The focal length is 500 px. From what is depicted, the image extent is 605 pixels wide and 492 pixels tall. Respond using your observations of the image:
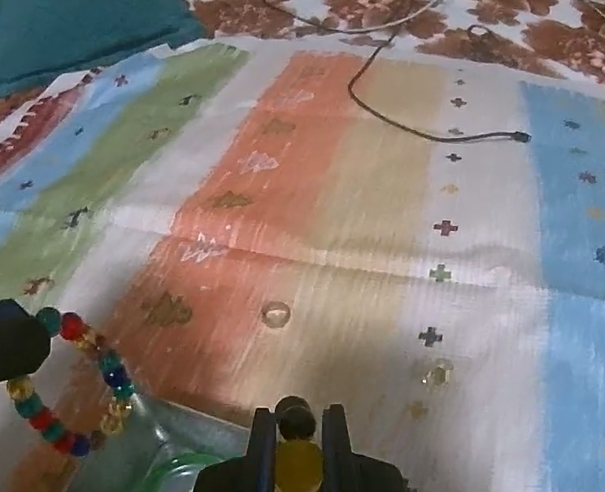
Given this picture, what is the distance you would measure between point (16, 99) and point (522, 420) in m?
0.815

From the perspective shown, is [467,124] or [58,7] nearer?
[467,124]

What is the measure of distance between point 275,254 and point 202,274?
61mm

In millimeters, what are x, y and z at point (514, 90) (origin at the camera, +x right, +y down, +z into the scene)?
(275, -211, 596)

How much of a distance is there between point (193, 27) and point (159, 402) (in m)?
0.728

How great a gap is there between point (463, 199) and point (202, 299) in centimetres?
24.5

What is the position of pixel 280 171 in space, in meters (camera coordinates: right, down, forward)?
(-0.022, -0.074, 0.487)

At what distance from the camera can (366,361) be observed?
1.068ft

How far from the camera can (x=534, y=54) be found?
2.232ft

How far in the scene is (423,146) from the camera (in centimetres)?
50.4

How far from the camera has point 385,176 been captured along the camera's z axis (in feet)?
1.540

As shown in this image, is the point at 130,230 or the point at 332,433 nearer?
the point at 332,433

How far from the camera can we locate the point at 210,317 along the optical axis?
1.177 feet

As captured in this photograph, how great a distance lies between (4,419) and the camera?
0.294m

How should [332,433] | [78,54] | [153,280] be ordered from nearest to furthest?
[332,433]
[153,280]
[78,54]

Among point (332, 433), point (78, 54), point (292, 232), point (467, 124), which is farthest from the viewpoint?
point (78, 54)

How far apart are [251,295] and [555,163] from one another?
346 millimetres

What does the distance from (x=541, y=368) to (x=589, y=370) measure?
38 mm

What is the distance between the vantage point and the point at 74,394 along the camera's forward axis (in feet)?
1.009

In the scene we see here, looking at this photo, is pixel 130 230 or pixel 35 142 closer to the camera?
pixel 130 230

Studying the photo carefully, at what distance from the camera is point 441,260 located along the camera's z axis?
1.257 feet

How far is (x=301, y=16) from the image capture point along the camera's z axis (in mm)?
803

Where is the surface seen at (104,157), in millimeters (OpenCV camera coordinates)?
(-226, -106, 538)
